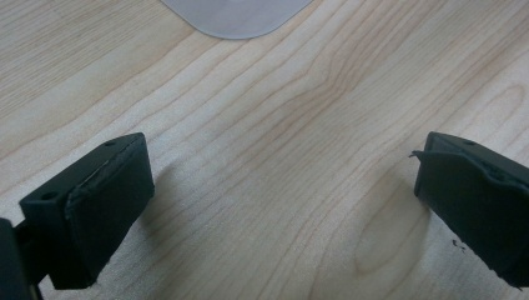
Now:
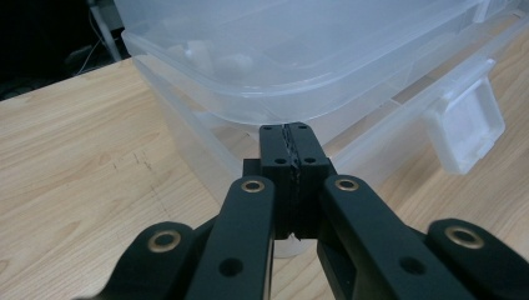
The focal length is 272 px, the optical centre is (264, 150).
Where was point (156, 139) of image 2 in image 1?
out of view
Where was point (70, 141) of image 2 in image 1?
out of view
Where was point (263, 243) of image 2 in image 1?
on the gripper
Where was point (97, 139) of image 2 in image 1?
out of view
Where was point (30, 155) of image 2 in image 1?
out of view
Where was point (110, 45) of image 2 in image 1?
out of view
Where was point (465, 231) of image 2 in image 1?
on the gripper
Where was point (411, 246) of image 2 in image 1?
on the gripper
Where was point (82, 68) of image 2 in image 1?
out of view
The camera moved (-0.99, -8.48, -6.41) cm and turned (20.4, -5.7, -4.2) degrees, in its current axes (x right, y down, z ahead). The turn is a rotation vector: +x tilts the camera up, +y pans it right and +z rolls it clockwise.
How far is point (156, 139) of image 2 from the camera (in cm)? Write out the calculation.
In image 1: out of view, so can't triangulate
Depth ~ 28.7 cm
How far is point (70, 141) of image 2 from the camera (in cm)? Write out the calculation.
In image 1: out of view, so can't triangulate
Depth ~ 28.9 cm
